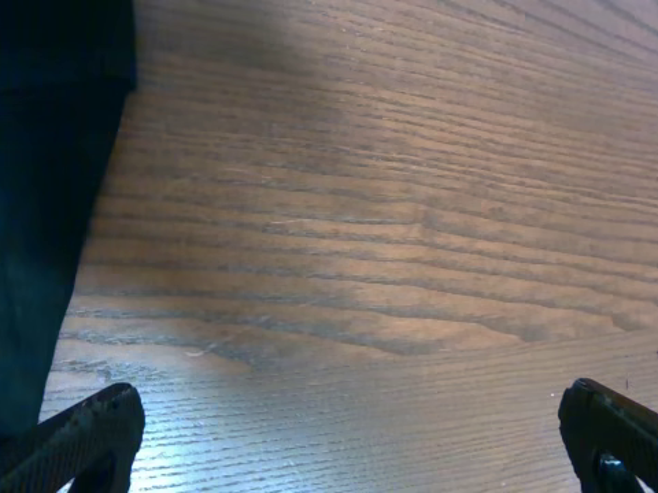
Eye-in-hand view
(1) Does the end effector need a leftward or rightward shift to align with the black garment at x=22, y=63?
Solution: Left, judging by the image.
(2) Teleop check: in the wrist view, should I jog up or down to line up with the black garment at x=22, y=63, and how far? Roughly is fine.
Solution: Nudge it 61 millimetres up.
(3) Forward gap along the tool axis between gripper tips and the black garment at x=22, y=63? Roughly is fine.
Solution: 113 millimetres in the pointing direction.
